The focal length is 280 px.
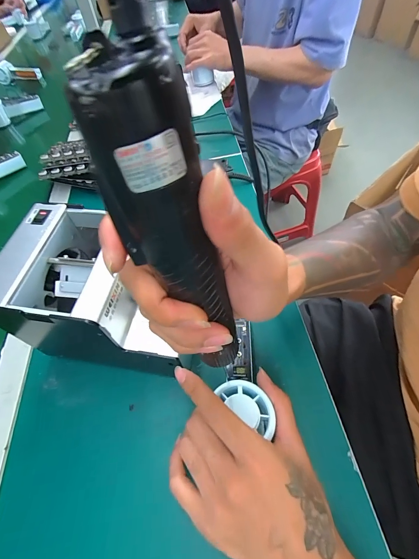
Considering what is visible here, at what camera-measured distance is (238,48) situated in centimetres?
15.4

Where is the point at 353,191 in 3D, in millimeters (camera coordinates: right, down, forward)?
(1152, -729, 2282)

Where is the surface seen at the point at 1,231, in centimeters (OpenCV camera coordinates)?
(-51.2, -12.0, 63.5)

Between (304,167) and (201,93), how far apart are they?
458mm

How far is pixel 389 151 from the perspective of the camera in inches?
84.28

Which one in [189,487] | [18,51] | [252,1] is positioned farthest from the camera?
[18,51]

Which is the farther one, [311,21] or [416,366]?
[311,21]

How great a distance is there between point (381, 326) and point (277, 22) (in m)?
0.683

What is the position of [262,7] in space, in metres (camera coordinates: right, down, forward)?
(0.116, -0.605, 0.585)

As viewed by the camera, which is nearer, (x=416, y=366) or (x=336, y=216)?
(x=416, y=366)

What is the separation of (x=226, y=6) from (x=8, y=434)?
1.379 feet

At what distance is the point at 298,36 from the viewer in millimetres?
582

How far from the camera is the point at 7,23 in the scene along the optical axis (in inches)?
46.30

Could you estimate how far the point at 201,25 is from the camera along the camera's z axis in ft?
2.269

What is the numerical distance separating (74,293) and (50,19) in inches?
86.68

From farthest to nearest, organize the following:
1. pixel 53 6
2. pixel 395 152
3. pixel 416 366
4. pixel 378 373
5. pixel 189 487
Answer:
pixel 395 152 → pixel 53 6 → pixel 378 373 → pixel 416 366 → pixel 189 487

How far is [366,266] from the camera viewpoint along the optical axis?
0.973 feet

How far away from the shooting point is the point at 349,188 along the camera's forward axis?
2269 millimetres

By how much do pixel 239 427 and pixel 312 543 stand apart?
8.0 centimetres

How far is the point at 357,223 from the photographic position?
0.315 metres

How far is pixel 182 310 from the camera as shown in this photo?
14.6 centimetres

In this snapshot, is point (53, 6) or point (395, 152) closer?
point (53, 6)

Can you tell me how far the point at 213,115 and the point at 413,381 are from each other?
0.617m
